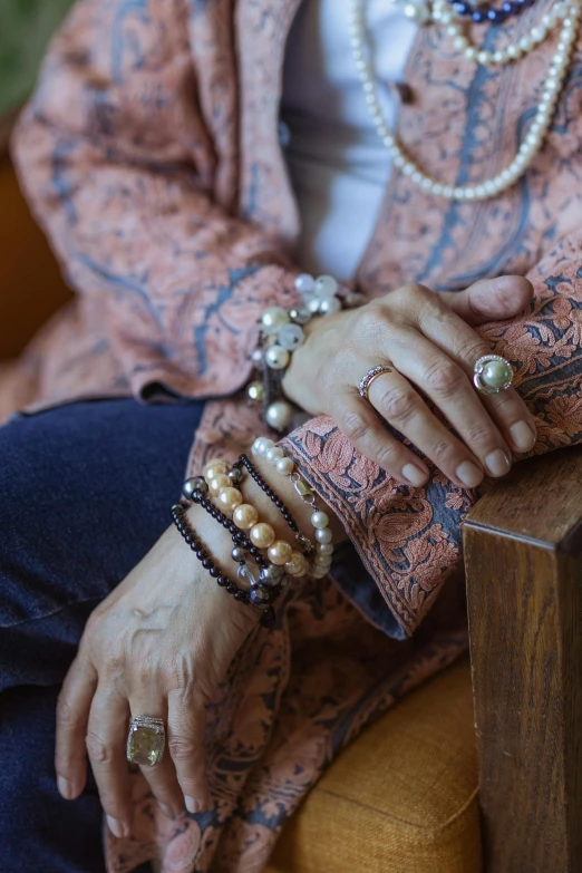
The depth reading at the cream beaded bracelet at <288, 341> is 0.580 meters.
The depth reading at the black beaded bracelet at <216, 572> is 0.520 meters.
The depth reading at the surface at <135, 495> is 0.582 meters.
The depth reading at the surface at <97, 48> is 0.695 meters.
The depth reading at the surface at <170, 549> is 0.539 meters.
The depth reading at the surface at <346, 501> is 0.514 meters.
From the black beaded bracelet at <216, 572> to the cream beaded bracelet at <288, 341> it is 0.114 meters.
